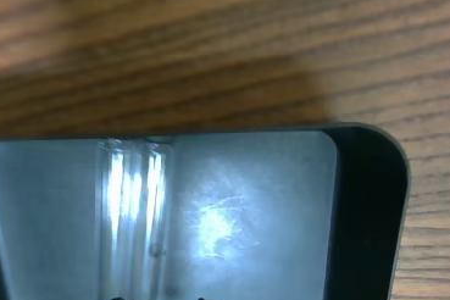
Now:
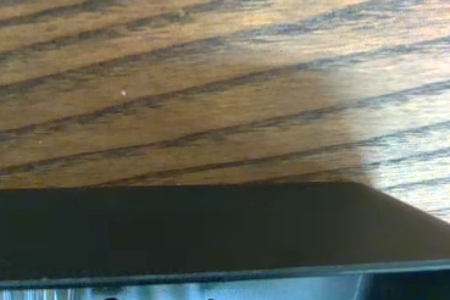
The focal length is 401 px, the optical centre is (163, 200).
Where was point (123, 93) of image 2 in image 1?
[194, 92]
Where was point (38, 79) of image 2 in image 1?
[153, 85]
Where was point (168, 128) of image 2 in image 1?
[218, 111]
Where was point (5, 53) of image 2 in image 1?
[139, 72]
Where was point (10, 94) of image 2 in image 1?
[139, 92]
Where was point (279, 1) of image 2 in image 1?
[274, 46]
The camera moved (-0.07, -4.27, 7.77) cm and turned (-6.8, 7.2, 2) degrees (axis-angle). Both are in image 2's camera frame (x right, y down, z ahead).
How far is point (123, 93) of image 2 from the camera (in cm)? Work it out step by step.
In image 1: (194, 92)
Lens distortion: small
Without the rotation = (194, 92) rotated by (6.8, -7.2, -2) degrees = (139, 39)
Disparity in y = 39 - 93 = -54 px
Pixels from centre = 39 - 200 = -161 px
Depth = (focal length * move down - pixels from centre * move ahead) / disparity = (401 * (-4.27) - (-161) * 7.77) / (-54) = (-1712.27 - (-1250.97)) / (-54) = -461.3 / (-54) = 8.5 cm
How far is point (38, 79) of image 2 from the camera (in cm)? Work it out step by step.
In image 1: (153, 85)
Lens distortion: small
Without the rotation = (153, 85) rotated by (6.8, -7.2, -2) degrees = (95, 31)
Disparity in x = 95 - 38 = 57 px
Pixels from centre = 95 - 163 = -68 px
Depth = (focal length * move right - pixels from centre * move ahead) / disparity = (401 * (-0.07) - (-68) * 7.77) / 57 = (-28.07 - (-528.36)) / 57 = 500.29 / 57 = 8.8 cm
